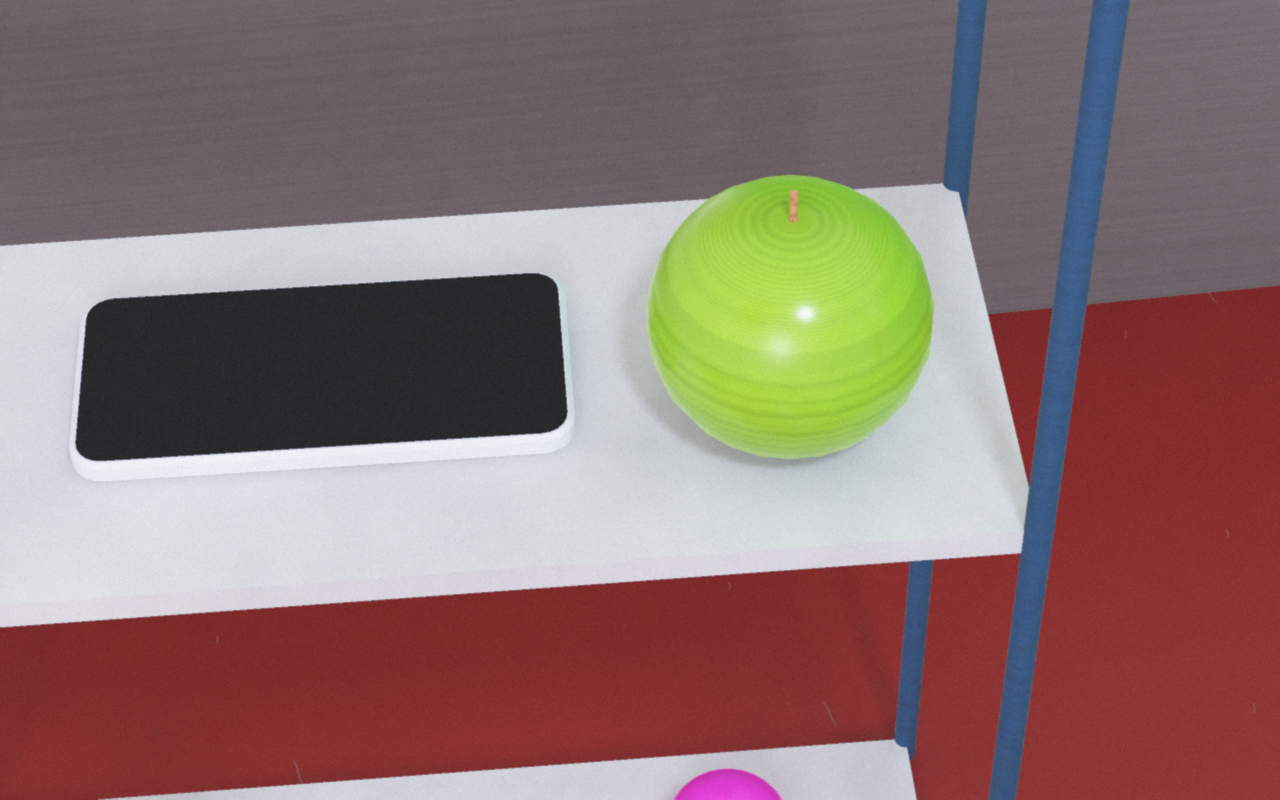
Query: Need to know the nearer one: point (1067, 291) or point (217, 793). Use a full sentence.
Result: For point (1067, 291) versus point (217, 793), closer to the camera is point (1067, 291).
Query: Report the depth value at the phone located at (322, 376). Use a full sentence.
Result: The phone located at (322, 376) lies at roughly 855mm from the camera.
Query: Estimate how far from the lens point (505, 441) is. Use a full sentence.
Result: The photo places point (505, 441) at a depth of 837mm.
